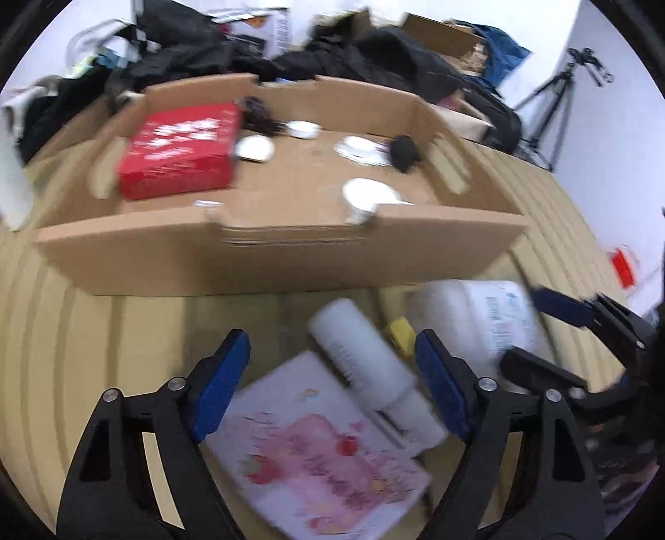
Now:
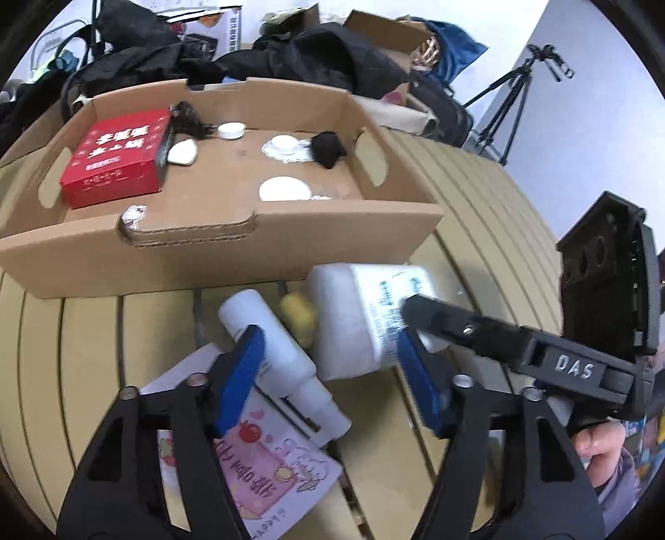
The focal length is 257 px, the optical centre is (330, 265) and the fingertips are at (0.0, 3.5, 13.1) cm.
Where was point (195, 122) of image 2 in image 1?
[263, 118]
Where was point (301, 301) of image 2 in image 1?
[406, 314]
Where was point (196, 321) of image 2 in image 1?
[281, 328]
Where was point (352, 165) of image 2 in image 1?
[427, 171]
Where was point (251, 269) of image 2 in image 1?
[344, 275]
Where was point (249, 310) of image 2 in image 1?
[345, 321]
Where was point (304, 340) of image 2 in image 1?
[406, 353]
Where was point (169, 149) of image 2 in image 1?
[237, 144]
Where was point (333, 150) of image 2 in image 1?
[410, 155]
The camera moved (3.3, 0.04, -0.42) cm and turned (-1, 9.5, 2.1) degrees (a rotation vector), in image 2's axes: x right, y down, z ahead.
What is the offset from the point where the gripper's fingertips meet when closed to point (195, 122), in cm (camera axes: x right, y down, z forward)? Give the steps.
In image 1: (263, 118)
Lens distortion: too large to triangulate
Depth ~ 20.7 cm
Right of the camera ~ -13.9 cm
Down from the camera ~ -14.7 cm
Offset = (right, down, depth) - fingertips = (-13.9, -14.7, 20.7) - (0.0, 3.5, 13.1) = (-13.9, -18.2, 7.6) cm
Between the fingers? no
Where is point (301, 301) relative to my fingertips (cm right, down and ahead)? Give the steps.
In image 1: (406, 314)
Lens distortion: small
With the camera's turn undone = (406, 314) rotated by (1, -9.5, -2.1) degrees = (363, 306)
Disparity in x = 363 - 301 = 62 px
Pixels from centre = 363 - 330 = 33 px
Depth = (focal length * move right - pixels from centre * move ahead) / disparity = (257 * 3.3 - 33 * (-0.42)) / 62 = (848.1 - (-13.86)) / 62 = 861.96 / 62 = 13.9 cm
Right of the camera = (x - centre x) * depth / focal length = (301 - 330) * 13.9 / 257 = -1.6 cm
Down from the camera = (y - centre y) * depth / focal length = (301 - 265) * 13.9 / 257 = 1.9 cm
Offset = (right, down, depth) - fingertips = (-1.6, 1.9, 13.9) - (0.0, 3.5, 13.1) = (-1.6, -1.6, 0.8) cm
Between the fingers? maybe
